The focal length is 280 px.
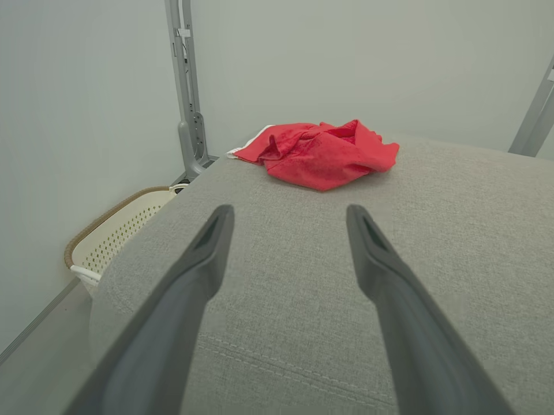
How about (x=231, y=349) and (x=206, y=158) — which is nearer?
(x=231, y=349)

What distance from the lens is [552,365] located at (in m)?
0.196

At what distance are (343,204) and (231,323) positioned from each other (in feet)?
0.581

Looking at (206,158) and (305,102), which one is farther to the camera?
(206,158)

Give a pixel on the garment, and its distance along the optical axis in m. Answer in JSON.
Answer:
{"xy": [321, 152], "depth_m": 0.325}

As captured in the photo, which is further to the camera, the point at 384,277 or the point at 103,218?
the point at 103,218

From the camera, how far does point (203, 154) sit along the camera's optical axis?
1079 mm

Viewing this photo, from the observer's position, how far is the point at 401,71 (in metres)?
0.733

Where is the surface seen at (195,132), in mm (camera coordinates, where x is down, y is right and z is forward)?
(-271, -291, 1009)

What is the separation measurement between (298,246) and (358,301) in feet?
0.244

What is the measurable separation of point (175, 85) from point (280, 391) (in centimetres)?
83.4

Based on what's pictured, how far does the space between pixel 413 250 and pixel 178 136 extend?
31.36 inches

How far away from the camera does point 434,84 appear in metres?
0.725

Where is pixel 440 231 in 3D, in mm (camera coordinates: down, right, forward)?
(25, 171, 290)

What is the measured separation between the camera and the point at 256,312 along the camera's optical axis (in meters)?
0.233

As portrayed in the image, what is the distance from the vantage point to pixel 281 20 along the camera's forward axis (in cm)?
75.4

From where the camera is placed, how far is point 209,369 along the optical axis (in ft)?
0.738

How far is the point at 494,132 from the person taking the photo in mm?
739
